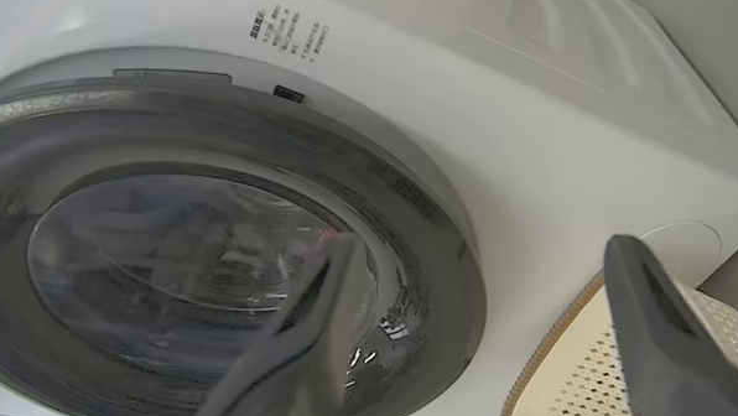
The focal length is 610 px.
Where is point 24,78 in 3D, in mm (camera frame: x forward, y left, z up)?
(428, 222, 84)

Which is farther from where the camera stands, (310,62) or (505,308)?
(505,308)

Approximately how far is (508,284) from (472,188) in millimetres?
126

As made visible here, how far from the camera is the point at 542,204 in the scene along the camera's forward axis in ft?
1.65

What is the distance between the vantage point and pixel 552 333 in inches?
23.77

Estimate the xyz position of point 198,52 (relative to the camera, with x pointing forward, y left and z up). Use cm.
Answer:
(42.7, 11.2, 10.3)

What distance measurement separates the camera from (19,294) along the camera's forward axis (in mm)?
561

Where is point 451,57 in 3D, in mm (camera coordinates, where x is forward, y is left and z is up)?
(419, -57, 104)

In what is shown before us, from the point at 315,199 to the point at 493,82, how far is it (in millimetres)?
163

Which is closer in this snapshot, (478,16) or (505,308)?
(478,16)

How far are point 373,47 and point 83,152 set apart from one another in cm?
21.3

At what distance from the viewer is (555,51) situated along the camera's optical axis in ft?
1.66

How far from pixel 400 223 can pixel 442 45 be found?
13.8 centimetres

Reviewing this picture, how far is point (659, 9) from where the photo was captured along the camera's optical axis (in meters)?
0.82

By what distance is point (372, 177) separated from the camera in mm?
439

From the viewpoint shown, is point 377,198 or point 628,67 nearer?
point 377,198

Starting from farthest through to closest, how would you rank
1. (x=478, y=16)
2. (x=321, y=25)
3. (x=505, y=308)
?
(x=505, y=308) → (x=478, y=16) → (x=321, y=25)

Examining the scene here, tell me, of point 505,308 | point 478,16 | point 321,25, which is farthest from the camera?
point 505,308

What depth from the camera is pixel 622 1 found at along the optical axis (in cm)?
79.6

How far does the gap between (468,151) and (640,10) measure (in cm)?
51.5

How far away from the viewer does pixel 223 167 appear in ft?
1.51

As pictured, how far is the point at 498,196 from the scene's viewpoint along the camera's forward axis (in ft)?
1.64

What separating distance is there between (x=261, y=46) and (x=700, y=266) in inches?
17.53
